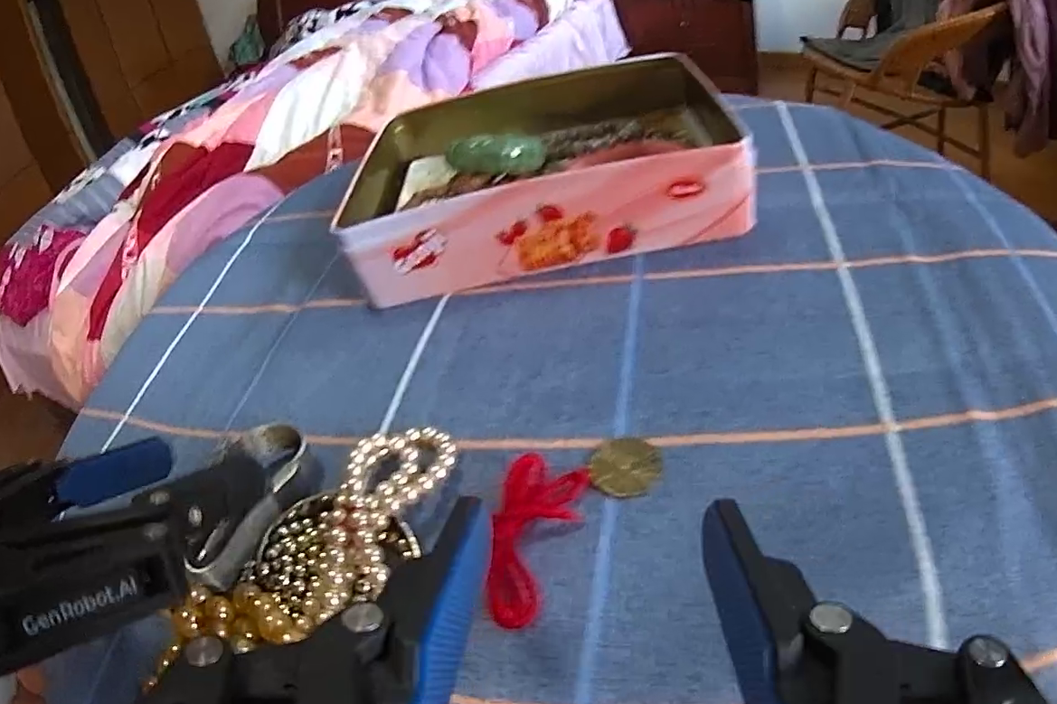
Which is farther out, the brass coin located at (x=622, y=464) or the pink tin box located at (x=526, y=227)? The pink tin box
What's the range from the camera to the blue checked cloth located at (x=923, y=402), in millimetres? Approx. 167 millimetres
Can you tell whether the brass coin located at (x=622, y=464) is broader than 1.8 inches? No
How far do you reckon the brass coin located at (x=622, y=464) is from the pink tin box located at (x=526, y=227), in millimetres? Approx. 118 millimetres
